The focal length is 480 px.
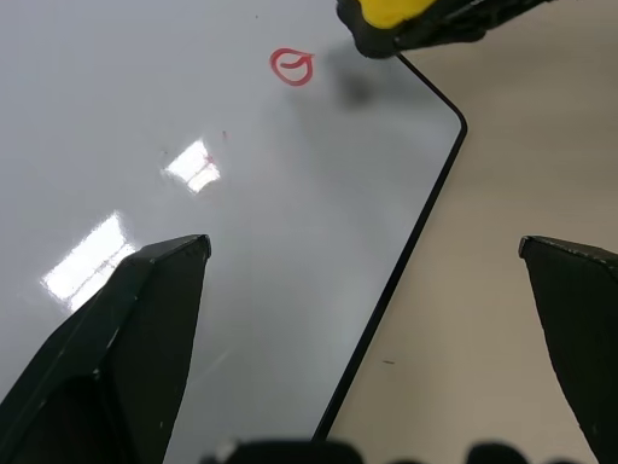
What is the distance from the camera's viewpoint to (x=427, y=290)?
21.4 cm

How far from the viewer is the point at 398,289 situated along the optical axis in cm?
21.2

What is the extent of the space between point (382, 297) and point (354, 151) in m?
0.07

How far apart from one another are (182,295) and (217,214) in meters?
0.10

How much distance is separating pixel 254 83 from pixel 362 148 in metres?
0.06

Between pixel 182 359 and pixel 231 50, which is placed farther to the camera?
pixel 231 50

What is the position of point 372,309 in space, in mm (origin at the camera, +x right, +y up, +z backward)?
(26, -32, -199)

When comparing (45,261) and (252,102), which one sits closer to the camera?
(45,261)

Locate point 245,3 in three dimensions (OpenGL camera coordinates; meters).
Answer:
(-0.032, 0.115, -0.235)

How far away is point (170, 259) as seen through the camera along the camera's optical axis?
8.4 centimetres

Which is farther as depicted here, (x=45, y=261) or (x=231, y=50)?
(x=231, y=50)

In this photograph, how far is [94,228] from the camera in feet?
0.52

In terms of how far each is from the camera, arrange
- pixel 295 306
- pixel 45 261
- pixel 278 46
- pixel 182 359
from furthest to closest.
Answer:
pixel 278 46
pixel 295 306
pixel 45 261
pixel 182 359

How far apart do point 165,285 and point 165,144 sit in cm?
11.6

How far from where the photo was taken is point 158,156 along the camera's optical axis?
181 millimetres

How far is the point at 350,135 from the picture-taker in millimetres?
233

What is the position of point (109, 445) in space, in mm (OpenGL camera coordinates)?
(-27, -29, -66)

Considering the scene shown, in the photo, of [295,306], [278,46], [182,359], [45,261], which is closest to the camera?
[182,359]

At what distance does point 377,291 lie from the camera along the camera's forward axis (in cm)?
20.4

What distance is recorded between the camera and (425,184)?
0.24m

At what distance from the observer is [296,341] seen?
0.18 m

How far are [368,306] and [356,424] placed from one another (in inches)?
1.81

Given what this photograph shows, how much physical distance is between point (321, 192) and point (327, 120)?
0.137 ft
